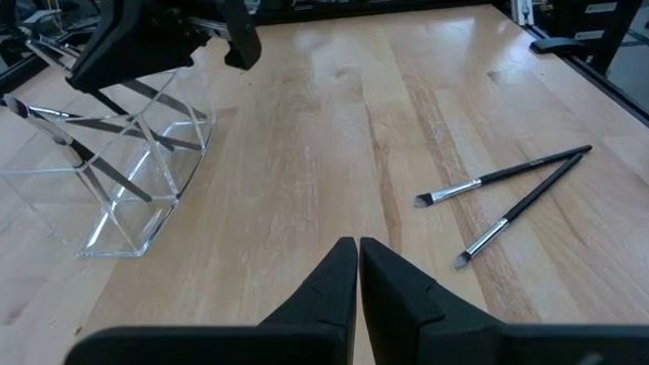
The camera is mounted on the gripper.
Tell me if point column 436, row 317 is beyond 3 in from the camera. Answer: No.
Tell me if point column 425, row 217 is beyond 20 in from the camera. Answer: No.
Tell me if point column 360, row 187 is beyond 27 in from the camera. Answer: No.
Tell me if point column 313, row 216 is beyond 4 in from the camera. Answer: Yes.
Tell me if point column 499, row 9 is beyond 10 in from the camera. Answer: Yes.
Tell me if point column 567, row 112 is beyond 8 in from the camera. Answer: Yes.
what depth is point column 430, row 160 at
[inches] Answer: 11.9 in.
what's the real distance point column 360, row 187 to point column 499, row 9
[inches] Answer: 19.2 in.
